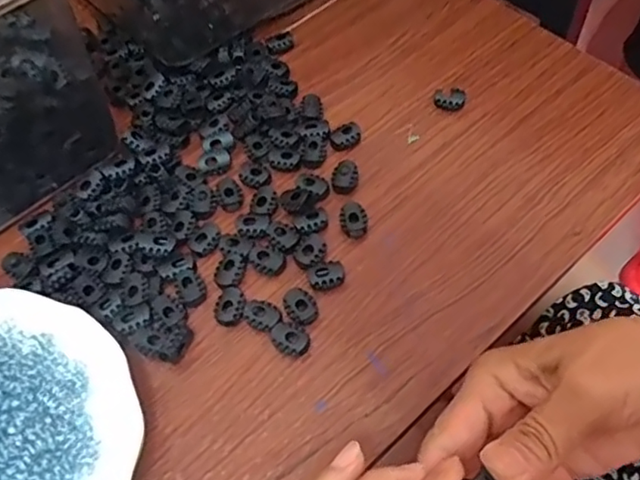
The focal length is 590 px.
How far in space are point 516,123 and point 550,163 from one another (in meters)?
0.040

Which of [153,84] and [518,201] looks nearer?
[518,201]

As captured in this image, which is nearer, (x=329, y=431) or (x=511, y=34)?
(x=329, y=431)

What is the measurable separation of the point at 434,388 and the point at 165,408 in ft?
0.491

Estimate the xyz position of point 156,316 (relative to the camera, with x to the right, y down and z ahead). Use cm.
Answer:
(-9.5, 4.5, 34.8)

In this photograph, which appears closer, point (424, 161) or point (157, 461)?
point (157, 461)

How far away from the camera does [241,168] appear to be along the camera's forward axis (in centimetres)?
40.1

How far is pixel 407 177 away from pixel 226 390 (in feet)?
0.587

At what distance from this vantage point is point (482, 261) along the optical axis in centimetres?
35.0

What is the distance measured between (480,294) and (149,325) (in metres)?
0.194

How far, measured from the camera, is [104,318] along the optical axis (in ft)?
1.145

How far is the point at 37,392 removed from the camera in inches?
12.42

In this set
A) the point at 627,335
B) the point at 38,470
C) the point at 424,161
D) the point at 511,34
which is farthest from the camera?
the point at 511,34

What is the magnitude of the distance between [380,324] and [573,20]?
345 millimetres

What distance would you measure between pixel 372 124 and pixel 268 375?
0.630 ft

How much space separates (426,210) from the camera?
377 millimetres

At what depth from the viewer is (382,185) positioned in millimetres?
393

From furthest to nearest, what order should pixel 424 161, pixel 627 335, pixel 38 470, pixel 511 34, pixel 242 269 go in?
pixel 511 34 > pixel 424 161 > pixel 242 269 > pixel 38 470 > pixel 627 335

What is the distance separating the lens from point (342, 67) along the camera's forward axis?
0.453m

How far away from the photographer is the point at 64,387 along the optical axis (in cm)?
31.9

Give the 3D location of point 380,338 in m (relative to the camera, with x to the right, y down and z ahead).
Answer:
(0.035, 0.057, 0.335)

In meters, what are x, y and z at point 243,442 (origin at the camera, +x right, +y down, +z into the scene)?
(-0.041, 0.110, 0.321)

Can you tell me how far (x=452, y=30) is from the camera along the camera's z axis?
460 mm
